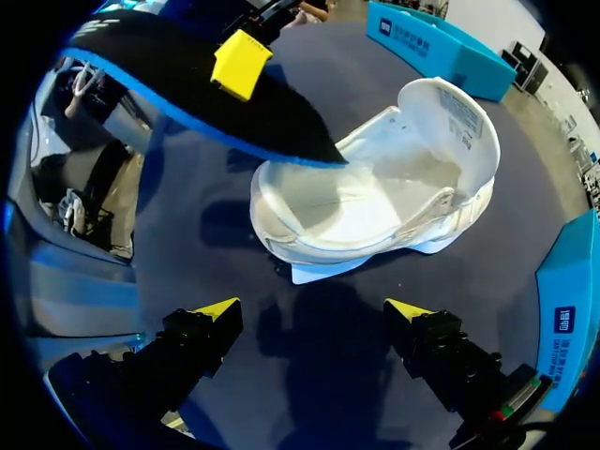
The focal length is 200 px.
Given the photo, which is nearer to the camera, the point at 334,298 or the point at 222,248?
the point at 334,298

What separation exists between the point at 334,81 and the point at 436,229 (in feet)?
1.045

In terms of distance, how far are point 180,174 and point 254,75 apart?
0.848ft

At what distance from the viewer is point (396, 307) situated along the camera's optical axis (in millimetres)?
98

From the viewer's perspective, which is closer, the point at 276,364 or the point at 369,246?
the point at 369,246

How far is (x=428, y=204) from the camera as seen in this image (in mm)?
99

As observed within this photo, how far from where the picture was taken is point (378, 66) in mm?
308

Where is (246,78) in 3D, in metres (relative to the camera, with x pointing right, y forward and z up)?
(-0.031, 0.067, 0.070)

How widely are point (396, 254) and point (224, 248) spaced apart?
19.5cm

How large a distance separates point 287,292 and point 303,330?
0.044 m

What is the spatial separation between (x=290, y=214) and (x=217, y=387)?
9.46 inches

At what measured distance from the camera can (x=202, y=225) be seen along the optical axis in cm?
22.5

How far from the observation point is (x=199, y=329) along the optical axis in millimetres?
61

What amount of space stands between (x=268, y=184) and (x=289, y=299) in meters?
0.137

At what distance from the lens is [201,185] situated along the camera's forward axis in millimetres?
242

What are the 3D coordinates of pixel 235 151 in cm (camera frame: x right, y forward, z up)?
(-11.1, 25.3, 11.4)

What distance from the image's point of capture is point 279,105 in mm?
86

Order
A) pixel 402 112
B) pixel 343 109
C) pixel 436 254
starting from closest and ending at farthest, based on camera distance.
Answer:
pixel 402 112 → pixel 436 254 → pixel 343 109

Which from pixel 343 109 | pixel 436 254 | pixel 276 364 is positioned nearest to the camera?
pixel 276 364

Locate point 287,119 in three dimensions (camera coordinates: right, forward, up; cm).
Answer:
(-1.3, 8.8, 5.6)

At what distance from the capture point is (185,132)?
28.2 centimetres

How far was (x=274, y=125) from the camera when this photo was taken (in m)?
0.080
